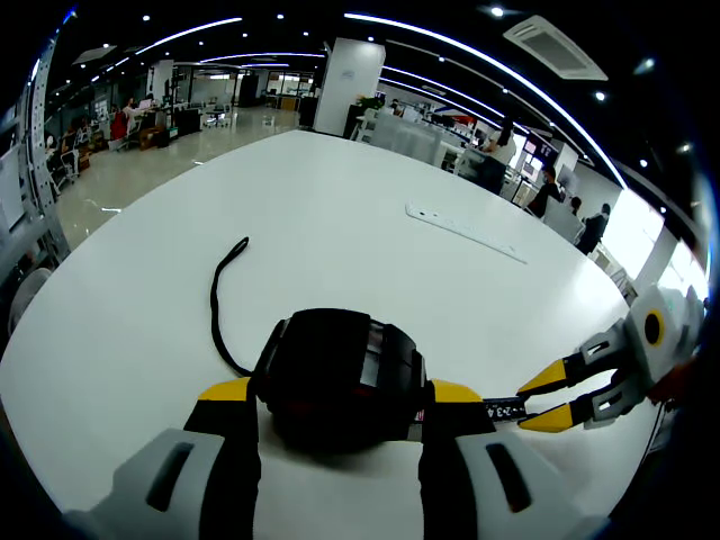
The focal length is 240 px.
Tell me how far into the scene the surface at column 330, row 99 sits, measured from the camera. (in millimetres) 3969 millimetres
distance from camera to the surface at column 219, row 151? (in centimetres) 252.3 centimetres
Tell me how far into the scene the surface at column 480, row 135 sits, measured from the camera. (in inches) 182.0 inches
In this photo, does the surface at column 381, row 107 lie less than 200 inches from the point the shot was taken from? Yes
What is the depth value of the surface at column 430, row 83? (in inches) 172.8 inches
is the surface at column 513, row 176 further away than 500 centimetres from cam No
